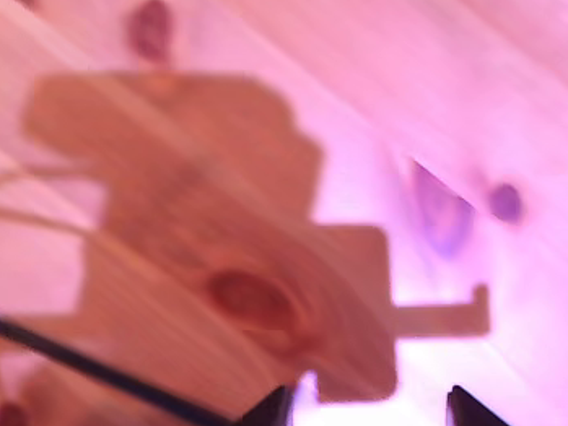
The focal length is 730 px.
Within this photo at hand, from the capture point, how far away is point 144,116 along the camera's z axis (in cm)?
28.5

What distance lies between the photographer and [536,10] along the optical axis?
29.1cm

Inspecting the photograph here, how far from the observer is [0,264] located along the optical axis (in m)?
0.279

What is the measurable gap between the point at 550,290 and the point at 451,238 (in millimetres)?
44

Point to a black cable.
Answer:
[7, 334]

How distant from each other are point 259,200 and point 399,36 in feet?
0.278

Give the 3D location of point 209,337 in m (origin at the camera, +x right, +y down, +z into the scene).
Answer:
(-0.028, 0.046, 0.276)

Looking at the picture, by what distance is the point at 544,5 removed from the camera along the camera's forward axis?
0.291m

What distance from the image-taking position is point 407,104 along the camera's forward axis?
11.28 inches

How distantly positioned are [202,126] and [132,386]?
0.100 metres

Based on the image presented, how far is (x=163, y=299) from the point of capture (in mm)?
278

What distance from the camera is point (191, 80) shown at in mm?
287

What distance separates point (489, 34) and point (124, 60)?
0.141 m

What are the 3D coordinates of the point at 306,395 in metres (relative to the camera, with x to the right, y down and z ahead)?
(0.008, 0.069, 0.274)

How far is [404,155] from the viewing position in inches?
11.19
